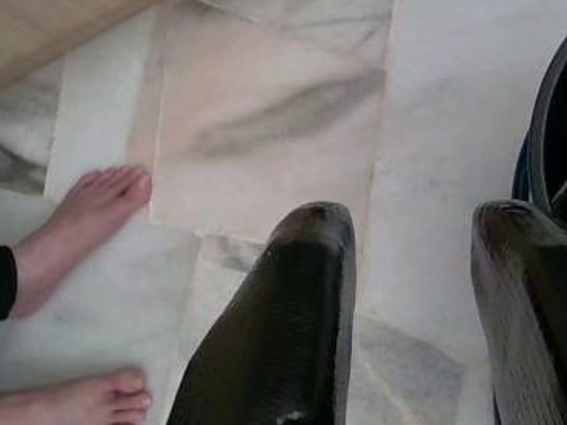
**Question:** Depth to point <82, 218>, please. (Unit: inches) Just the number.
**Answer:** 31.4

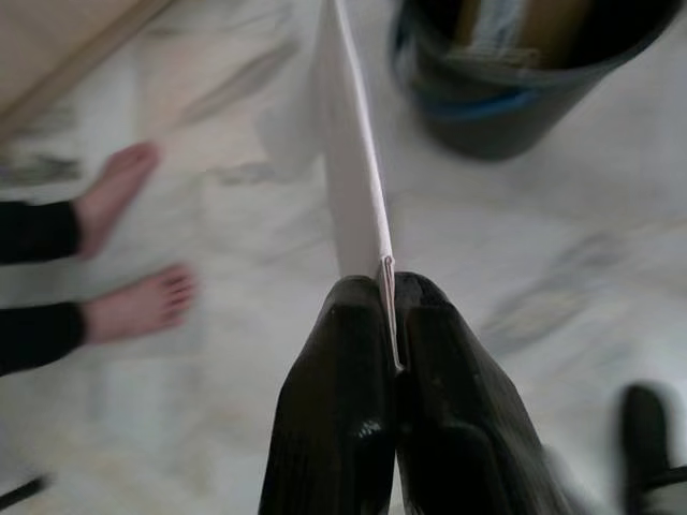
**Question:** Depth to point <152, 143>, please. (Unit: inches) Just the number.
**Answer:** 32.6

